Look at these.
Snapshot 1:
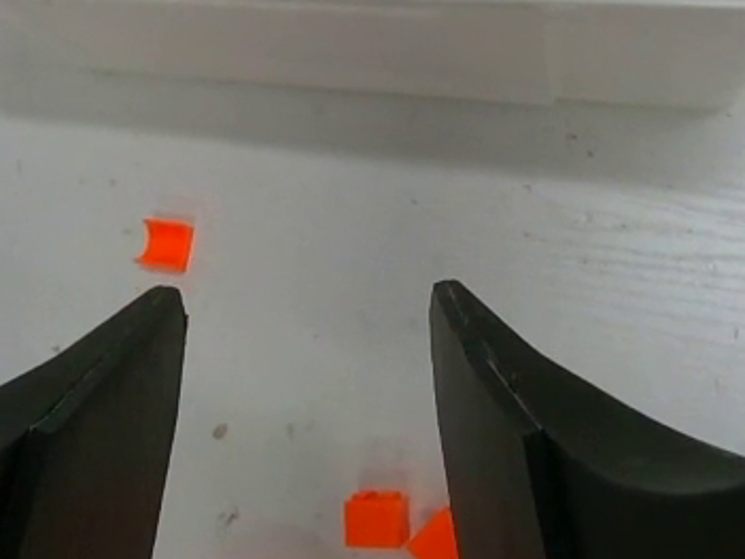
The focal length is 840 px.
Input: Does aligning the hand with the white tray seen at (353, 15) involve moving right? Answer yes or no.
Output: yes
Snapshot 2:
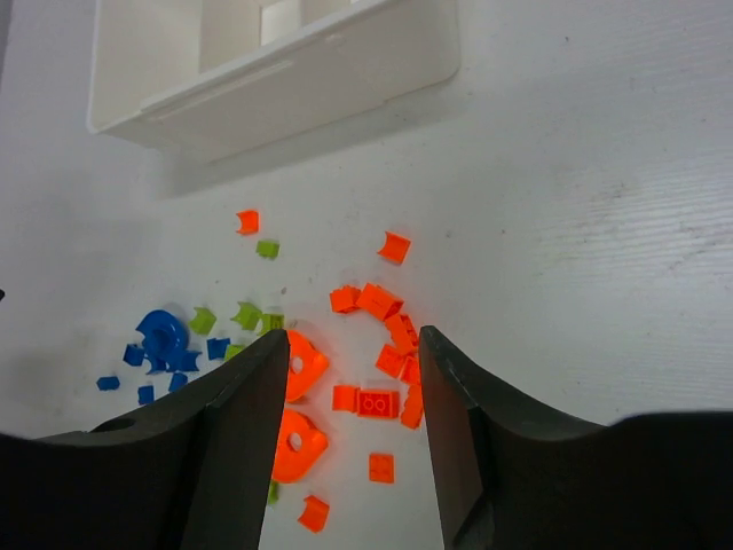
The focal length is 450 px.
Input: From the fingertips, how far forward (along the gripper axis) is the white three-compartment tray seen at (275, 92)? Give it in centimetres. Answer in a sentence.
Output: Moving straight along its axis, the tool tip reaches the level of the white three-compartment tray seen at (275, 92) after 19.0cm.
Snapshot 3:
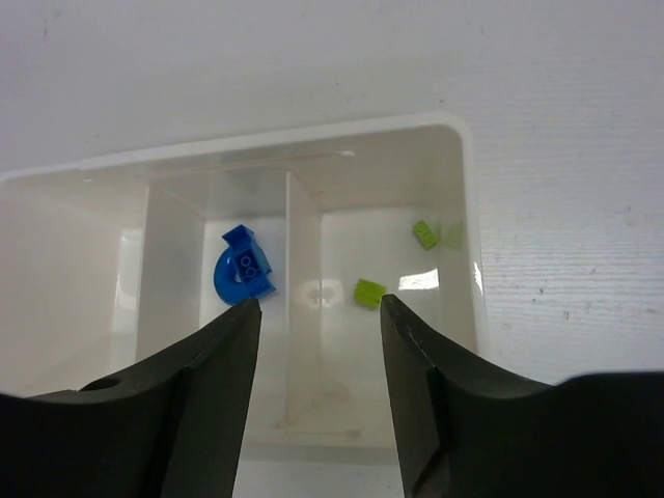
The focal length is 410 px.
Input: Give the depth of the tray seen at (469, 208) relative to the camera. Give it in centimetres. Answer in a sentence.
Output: In this image, the depth of the tray seen at (469, 208) is roughly 16.4cm.
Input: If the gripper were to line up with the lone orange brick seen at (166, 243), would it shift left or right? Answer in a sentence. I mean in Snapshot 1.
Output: Horizontally, the lone orange brick seen at (166, 243) is offset from the gripper to the left.
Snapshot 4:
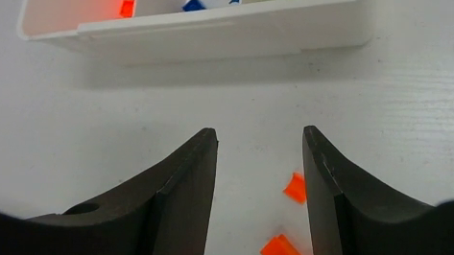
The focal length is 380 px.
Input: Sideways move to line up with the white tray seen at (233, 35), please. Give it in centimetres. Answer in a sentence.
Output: The lateral offset of the white tray seen at (233, 35) from the gripper fingertips is 2.0cm left.
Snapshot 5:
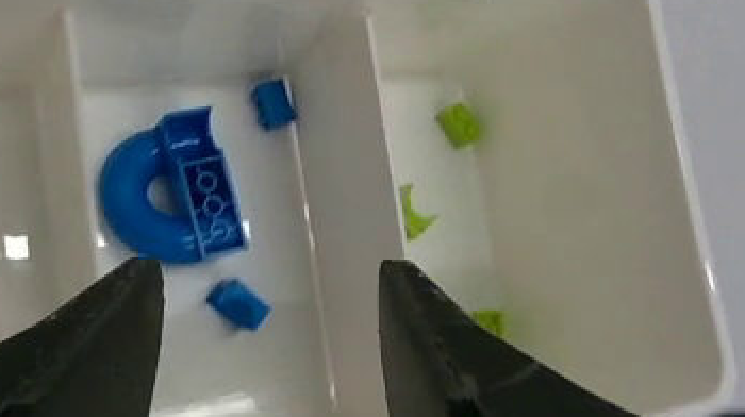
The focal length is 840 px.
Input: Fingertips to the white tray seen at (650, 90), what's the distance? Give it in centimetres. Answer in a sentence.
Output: The white tray seen at (650, 90) lies roughly 16.2cm from the fingertips.
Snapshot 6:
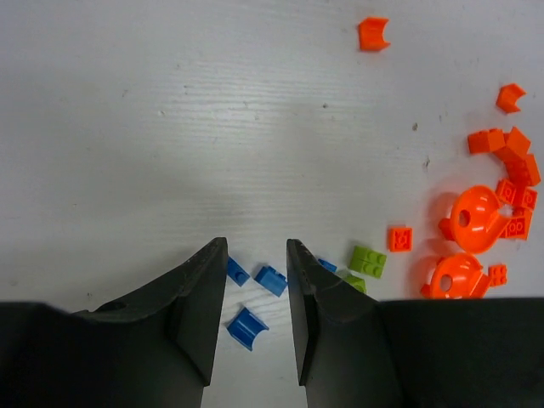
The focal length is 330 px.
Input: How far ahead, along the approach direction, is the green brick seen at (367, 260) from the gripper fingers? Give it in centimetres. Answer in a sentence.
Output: In the pointing direction, the distance still to close between the jaws and the green brick seen at (367, 260) is 2.1cm.
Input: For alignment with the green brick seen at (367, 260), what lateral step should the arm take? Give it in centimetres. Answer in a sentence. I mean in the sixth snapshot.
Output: The left-right offset of the green brick seen at (367, 260) with respect to the end effector is 6.3cm right.
